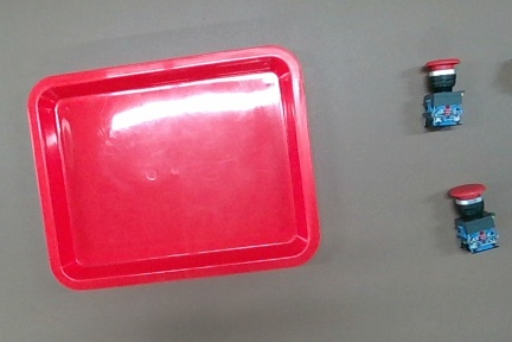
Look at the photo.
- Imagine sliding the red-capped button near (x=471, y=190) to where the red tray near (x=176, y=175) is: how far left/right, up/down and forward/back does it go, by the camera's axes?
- left by 0.353 m, up by 0.019 m, forward by 0.033 m
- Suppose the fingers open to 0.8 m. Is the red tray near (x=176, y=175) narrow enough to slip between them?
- yes
